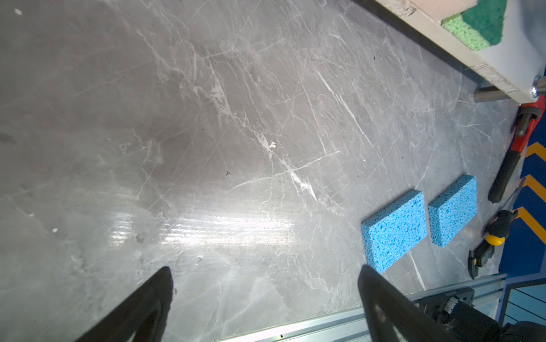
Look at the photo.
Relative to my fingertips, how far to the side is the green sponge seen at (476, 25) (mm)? Should be 197 mm right.
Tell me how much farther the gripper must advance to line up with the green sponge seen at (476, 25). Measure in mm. Close to 153 mm.
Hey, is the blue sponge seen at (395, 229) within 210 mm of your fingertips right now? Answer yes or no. No.
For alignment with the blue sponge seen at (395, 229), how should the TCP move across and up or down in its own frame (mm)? It's 184 mm right and 109 mm down in the gripper's frame.
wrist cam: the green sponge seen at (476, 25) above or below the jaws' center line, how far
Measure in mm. Nudge it 119 mm up.
